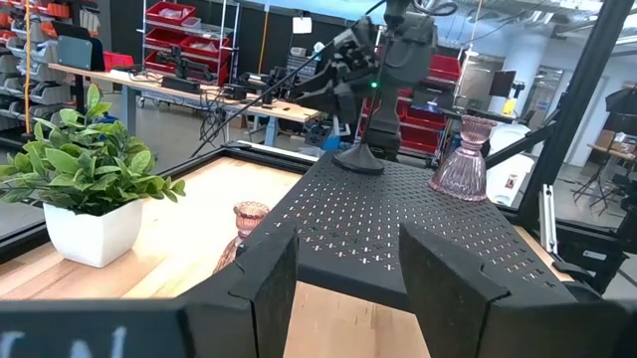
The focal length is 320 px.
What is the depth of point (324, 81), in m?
0.551
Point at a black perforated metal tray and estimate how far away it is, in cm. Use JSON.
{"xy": [348, 208], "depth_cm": 28.3}
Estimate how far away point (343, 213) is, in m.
0.272
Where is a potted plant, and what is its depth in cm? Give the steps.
Location: (83, 167)
Edges: (46, 219), (131, 136)
Size in the image = √((131 − 46)² + (219 − 136)²) = 119 px
Real size ≈ 11.5 cm
Depth = focal length × real size ÷ size in the image = 320 × 11.5 ÷ 119 = 30.9 cm
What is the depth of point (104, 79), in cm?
211.5
